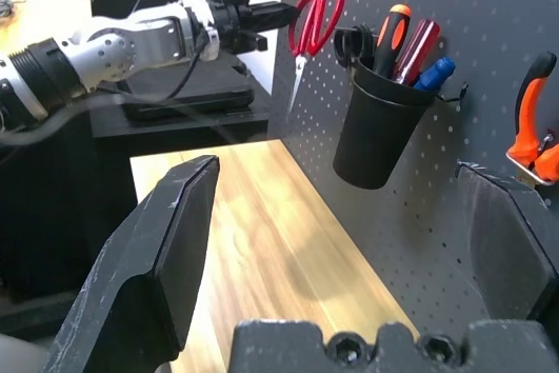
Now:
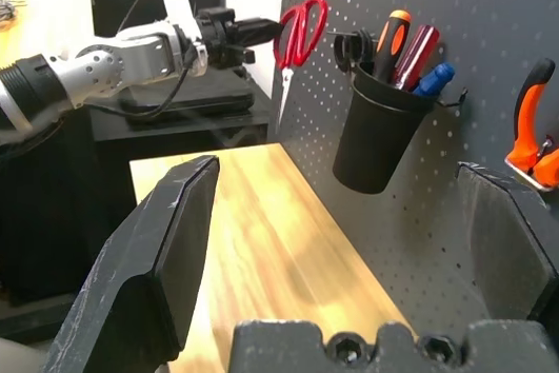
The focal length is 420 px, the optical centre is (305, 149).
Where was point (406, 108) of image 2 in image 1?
[407, 102]
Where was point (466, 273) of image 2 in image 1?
[467, 269]
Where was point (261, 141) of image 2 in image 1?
[262, 137]
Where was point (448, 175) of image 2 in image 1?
[449, 171]
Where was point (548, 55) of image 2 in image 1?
[550, 48]
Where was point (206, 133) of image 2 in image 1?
[207, 129]
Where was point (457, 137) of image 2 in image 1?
[458, 132]
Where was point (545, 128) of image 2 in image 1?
[547, 122]
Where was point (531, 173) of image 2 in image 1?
[532, 167]
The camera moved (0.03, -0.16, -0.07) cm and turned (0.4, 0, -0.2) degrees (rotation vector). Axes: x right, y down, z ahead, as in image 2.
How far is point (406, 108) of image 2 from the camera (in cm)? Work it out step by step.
In image 1: (407, 102)
Lens distortion: small
Without the rotation = (407, 102) rotated by (-0.4, 0, 0.2) degrees = (407, 105)
Parallax in y = 105 − 108 = -3 px, too small to triangulate
Estimated depth ≈ 37.0 cm
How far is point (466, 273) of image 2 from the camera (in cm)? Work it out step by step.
In image 1: (467, 269)
Lens distortion: small
Without the rotation = (467, 269) rotated by (-0.4, 0, 0.2) degrees = (467, 273)
Parallax in x = 467 − 466 = 1 px, too small to triangulate
Estimated depth ≈ 43.8 cm
